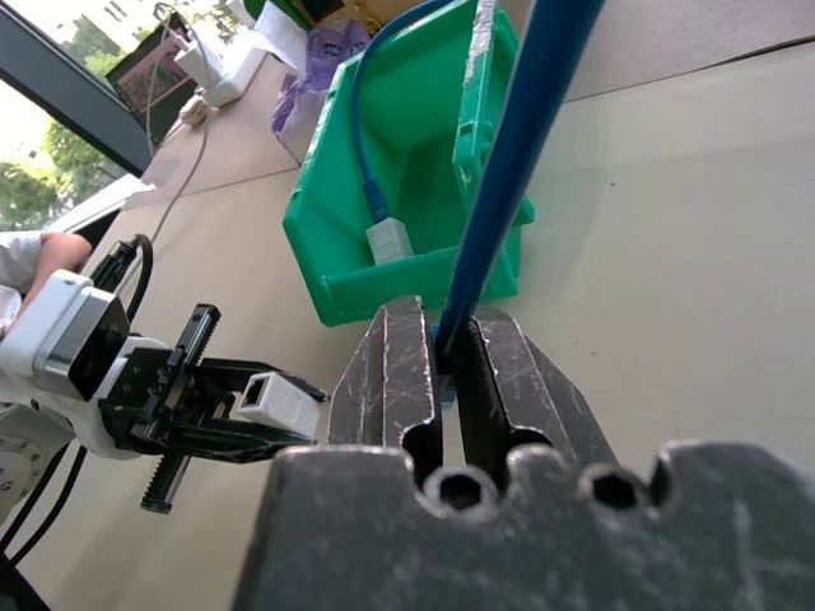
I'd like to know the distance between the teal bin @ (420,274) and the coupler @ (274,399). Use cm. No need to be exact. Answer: 9 centimetres
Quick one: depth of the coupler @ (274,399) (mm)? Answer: 227 millimetres
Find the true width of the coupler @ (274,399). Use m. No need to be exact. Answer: 0.02 metres
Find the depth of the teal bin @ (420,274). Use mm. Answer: 254 millimetres
